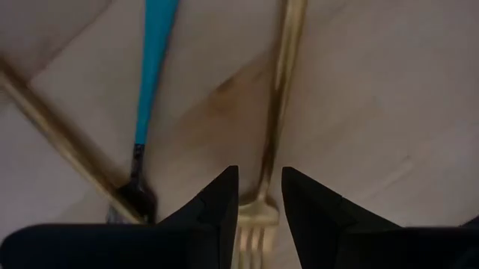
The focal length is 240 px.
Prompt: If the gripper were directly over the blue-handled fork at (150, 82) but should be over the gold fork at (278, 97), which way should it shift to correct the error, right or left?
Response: Right

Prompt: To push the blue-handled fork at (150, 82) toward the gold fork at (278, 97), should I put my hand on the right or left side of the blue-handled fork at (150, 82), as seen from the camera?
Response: Left

